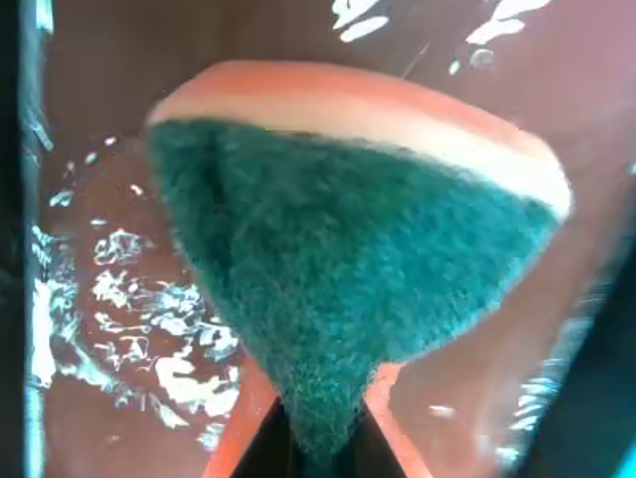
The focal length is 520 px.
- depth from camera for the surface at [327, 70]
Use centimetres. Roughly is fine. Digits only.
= 13
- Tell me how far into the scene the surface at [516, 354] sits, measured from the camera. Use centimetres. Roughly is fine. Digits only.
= 17
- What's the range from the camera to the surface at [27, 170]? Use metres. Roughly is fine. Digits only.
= 0.13
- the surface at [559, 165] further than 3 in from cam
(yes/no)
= yes
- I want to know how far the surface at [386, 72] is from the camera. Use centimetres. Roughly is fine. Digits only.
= 13
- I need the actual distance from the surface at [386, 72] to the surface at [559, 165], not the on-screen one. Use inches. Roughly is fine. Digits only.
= 2
